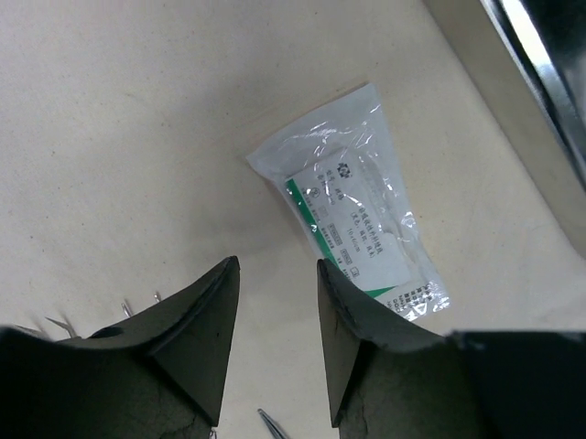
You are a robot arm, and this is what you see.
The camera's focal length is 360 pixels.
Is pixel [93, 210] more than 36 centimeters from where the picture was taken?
Nope
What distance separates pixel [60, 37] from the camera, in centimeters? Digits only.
12.9
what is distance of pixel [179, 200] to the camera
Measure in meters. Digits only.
0.159
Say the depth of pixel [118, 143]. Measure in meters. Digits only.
0.146
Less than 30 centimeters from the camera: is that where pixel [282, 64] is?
Yep
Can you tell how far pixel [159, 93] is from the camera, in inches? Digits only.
5.5
